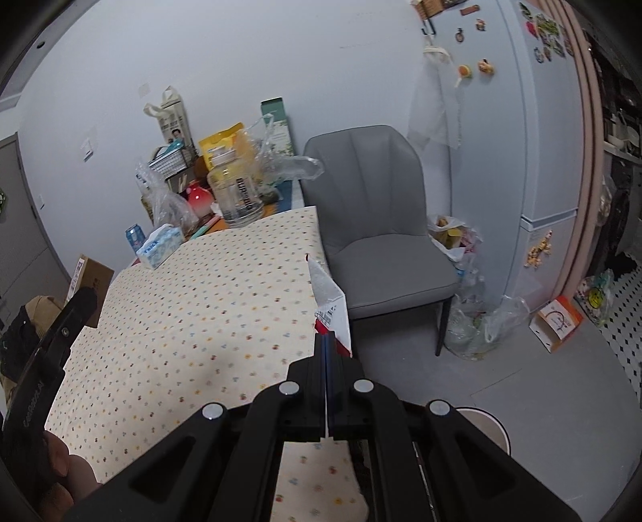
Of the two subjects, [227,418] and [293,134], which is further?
[293,134]

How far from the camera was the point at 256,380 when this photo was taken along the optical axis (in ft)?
0.84

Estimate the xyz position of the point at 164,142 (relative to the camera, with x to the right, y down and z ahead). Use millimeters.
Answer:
(-721, -615, 847)

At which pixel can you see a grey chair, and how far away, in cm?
(381, 224), 101.4 cm

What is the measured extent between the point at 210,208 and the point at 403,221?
76.0cm

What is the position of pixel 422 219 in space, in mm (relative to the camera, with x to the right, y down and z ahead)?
(411, -229, 924)

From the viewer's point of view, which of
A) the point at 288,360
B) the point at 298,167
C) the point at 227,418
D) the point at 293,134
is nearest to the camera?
the point at 227,418

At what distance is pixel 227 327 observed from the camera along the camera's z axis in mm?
338

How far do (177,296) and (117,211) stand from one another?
1.07 m

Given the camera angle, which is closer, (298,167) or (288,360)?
(288,360)

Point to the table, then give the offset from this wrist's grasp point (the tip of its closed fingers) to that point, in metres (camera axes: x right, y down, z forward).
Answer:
[192,304], offset (-0.232, 0.016, 0.271)

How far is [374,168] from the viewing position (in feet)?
3.00

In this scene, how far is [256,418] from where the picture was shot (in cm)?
6.4

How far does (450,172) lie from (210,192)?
110.8 cm

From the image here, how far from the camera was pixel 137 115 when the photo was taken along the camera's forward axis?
736 millimetres

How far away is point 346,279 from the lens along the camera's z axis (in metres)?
0.85

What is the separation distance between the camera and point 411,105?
0.86m

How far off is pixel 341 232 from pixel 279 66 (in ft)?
2.56

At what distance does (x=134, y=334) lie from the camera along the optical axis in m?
0.37
